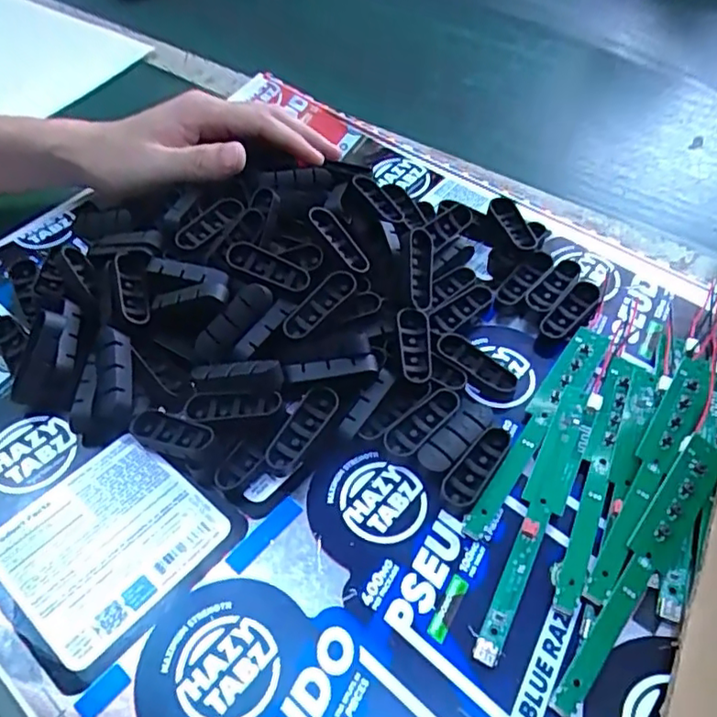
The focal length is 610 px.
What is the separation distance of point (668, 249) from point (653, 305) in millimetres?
69

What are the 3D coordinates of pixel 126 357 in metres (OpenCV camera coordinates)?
(-0.118, -0.001, 0.309)

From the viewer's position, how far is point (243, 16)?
2.402ft

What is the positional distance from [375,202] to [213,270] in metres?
0.11

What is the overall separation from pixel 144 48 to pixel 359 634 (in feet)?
1.82

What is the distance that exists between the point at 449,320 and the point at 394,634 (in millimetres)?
168

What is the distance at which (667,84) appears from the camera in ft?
2.45

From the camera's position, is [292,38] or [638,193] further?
[292,38]

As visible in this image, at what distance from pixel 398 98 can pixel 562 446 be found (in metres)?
0.47

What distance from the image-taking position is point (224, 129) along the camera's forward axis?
1.256 ft

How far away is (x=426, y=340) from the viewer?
12.77 inches

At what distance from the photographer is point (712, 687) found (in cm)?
22.6

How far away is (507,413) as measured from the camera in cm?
31.3

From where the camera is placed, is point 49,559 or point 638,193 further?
point 638,193

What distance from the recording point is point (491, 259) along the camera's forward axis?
0.37m

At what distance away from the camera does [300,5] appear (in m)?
0.63

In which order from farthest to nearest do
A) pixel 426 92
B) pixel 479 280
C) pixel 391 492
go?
pixel 426 92 → pixel 479 280 → pixel 391 492

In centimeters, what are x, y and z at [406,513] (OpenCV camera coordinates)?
(2.2, 7.2, 28.3)

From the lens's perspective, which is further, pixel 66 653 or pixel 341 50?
pixel 341 50

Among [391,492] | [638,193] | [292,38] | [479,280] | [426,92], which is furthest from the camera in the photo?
[292,38]

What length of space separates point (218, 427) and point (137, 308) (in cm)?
8.7

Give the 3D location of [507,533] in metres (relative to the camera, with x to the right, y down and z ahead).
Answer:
(0.067, 0.078, 0.274)

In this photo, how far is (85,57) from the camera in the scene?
2.057 feet
